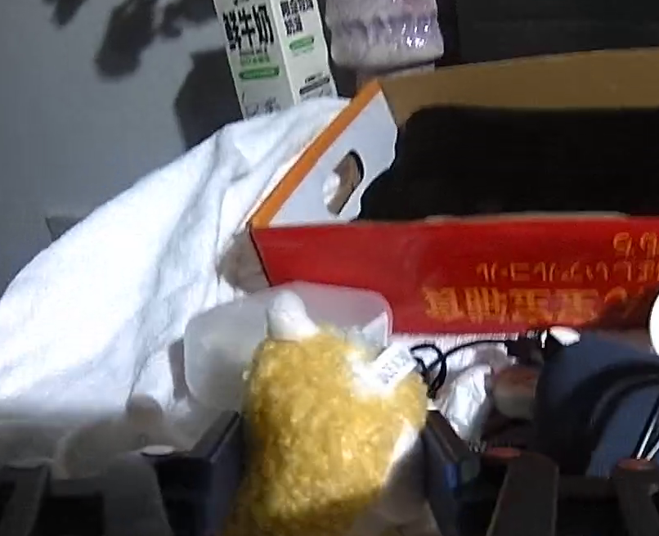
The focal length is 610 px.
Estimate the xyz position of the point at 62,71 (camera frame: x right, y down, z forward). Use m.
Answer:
(-0.473, -0.350, 0.969)

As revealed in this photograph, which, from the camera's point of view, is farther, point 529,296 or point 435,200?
point 435,200

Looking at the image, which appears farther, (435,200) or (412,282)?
(435,200)

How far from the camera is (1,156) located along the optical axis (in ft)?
4.003

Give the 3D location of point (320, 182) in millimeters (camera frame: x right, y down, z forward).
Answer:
(-6, -53, 376)

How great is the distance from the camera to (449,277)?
0.277 m

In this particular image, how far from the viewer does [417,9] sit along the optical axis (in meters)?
0.512

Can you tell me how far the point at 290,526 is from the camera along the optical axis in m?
0.116

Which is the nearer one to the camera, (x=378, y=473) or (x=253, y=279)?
(x=378, y=473)

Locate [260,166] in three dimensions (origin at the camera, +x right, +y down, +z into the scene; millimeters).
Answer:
(-50, -74, 437)

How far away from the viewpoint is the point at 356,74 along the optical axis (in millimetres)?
566

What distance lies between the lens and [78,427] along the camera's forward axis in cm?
27.3

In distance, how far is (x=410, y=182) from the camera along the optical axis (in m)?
0.411

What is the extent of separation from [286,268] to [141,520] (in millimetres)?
240

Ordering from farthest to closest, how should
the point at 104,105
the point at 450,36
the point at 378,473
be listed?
the point at 104,105 > the point at 450,36 > the point at 378,473

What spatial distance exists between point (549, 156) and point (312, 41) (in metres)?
0.283

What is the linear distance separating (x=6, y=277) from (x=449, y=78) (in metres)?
1.432

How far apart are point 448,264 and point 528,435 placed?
0.100 meters

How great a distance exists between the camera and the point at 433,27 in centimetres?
52.0

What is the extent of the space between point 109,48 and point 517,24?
2.206 ft

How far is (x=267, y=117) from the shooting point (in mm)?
475

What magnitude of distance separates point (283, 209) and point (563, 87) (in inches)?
9.19

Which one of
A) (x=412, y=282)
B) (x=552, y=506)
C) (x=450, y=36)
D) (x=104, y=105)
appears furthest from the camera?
(x=104, y=105)
